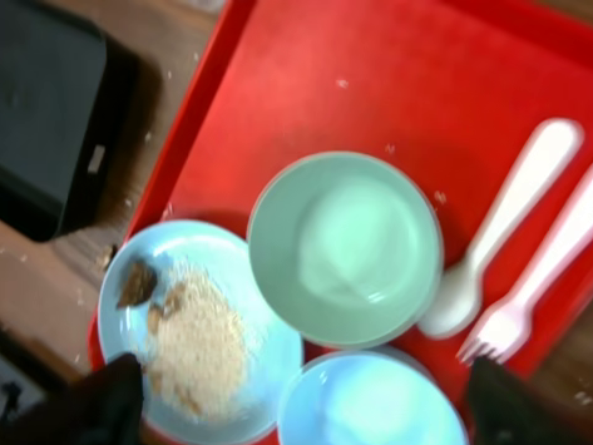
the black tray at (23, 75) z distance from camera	372 millimetres
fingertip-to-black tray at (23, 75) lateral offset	263 millimetres to the left
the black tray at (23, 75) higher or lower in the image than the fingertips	higher
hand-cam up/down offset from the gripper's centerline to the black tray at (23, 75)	42 millimetres up
